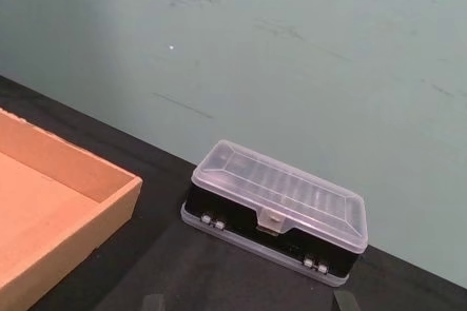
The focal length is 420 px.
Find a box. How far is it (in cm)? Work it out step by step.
Pixel: (283, 213)
Edge pixels: (192, 176), (365, 248)
Apparent span = √((365 - 192)² + (248 - 176)²) = 187 px
Actual span ≈ 15.2 cm
Depth = focal length · actual span / apparent span = 420 · 15.2 / 187 = 34.1 cm
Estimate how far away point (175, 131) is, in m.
0.76
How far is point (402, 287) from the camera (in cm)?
38.6
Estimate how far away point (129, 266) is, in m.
0.30
